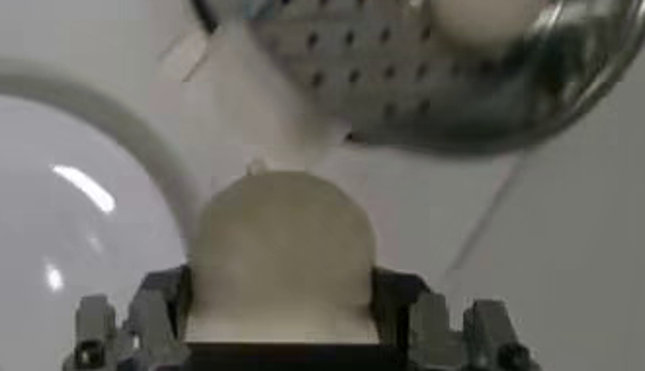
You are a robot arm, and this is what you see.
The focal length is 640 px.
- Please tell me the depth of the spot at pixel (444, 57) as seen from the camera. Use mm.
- 413mm from the camera.
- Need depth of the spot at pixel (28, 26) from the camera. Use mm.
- 432mm from the camera.
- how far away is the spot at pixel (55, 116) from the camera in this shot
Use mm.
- The spot at pixel (55, 116) sits about 426mm away.
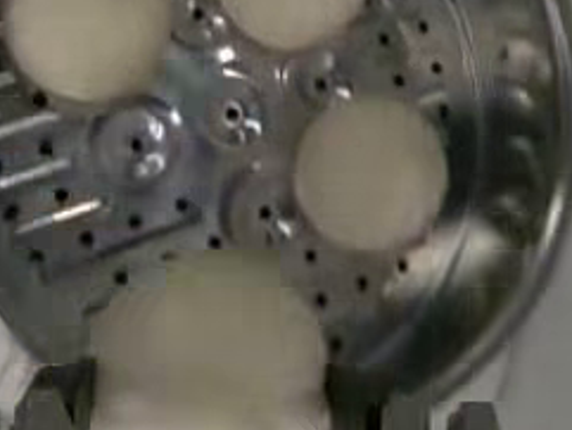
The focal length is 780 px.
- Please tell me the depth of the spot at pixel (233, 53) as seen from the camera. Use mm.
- 387mm from the camera.
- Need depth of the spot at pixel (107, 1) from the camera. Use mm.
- 323mm from the camera.
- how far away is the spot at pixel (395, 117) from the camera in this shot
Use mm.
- The spot at pixel (395, 117) sits about 376mm away.
